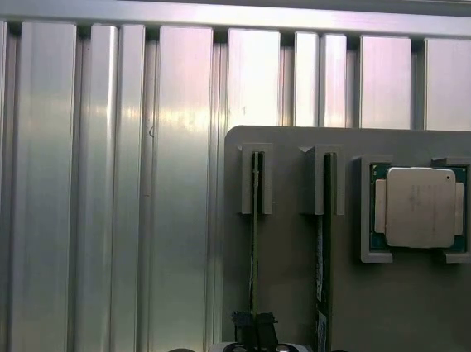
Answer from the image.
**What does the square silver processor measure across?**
0.038m

